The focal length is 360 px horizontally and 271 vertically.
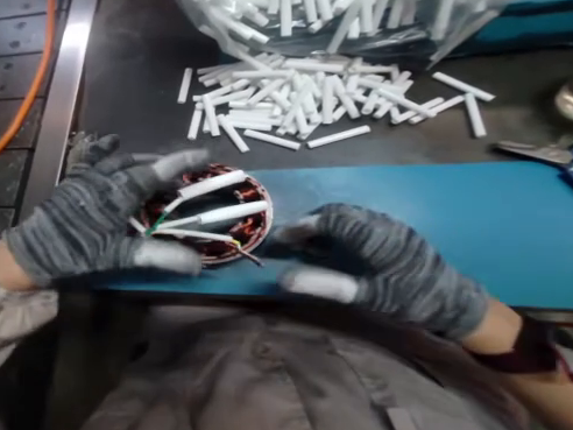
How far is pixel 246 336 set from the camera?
1.318ft

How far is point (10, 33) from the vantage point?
1.387 feet

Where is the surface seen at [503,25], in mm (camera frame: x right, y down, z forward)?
(198, -238, 385)

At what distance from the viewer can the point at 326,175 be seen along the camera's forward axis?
0.387 meters

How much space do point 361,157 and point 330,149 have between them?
0.031 metres

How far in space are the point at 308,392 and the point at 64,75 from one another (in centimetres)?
52.1

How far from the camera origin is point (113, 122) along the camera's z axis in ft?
1.287

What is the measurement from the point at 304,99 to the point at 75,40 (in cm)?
34.8

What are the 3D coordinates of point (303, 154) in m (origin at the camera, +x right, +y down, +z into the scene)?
(0.016, -0.083, 0.389)

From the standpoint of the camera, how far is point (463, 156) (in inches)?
15.89

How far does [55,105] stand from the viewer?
396 millimetres

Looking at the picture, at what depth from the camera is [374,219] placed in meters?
0.283

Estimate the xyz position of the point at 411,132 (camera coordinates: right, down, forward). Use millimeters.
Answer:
(120, -113, 406)

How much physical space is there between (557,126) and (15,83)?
0.634 m

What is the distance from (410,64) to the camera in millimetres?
417

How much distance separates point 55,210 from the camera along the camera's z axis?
21.8 cm
